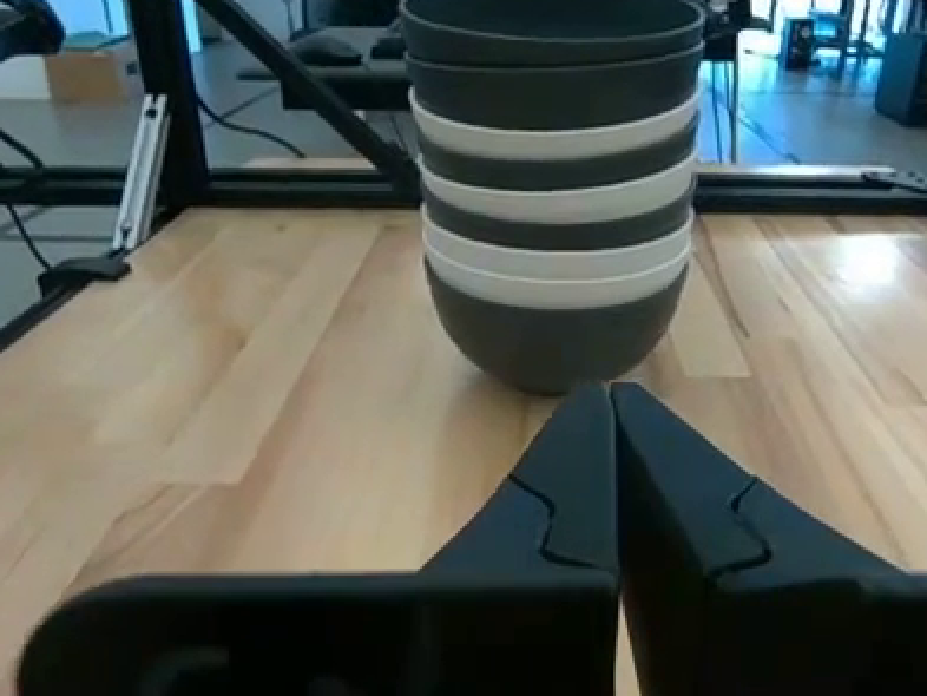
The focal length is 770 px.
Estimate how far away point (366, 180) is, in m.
0.773
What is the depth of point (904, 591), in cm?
3.6
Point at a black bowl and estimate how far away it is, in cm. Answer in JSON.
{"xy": [543, 350], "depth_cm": 39.2}
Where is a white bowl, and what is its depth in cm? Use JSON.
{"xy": [623, 201], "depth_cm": 36.1}
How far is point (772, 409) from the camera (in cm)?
44.0
